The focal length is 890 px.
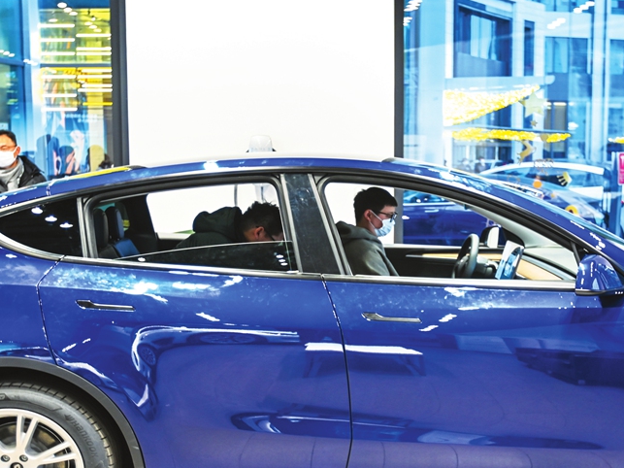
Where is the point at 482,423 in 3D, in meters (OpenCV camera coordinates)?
(0.58, 0.65, 2.97)

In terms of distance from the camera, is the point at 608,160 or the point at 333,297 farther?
the point at 608,160

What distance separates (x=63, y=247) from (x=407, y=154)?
381 centimetres

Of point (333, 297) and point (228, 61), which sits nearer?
point (333, 297)

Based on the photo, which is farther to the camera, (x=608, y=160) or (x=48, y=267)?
(x=608, y=160)

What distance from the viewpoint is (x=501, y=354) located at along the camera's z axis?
294 centimetres

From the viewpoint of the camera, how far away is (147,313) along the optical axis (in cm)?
300

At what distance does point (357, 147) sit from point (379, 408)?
341 centimetres

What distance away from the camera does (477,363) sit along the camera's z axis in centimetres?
294

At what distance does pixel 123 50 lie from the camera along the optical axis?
6.26 metres

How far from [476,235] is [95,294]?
4.76 feet

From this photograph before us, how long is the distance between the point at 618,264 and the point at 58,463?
2074mm

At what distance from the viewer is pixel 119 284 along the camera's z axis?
3049 mm

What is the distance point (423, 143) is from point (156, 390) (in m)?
4.02

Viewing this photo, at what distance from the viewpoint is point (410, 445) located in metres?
2.98

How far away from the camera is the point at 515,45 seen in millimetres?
6625

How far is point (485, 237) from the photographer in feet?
11.2

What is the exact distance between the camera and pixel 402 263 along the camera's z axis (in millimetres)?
3508

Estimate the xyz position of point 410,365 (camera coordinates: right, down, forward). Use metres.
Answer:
(0.33, 0.44, 2.94)

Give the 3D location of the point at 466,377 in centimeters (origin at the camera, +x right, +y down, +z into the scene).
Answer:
(52, 48, 295)

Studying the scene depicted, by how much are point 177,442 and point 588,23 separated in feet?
16.3
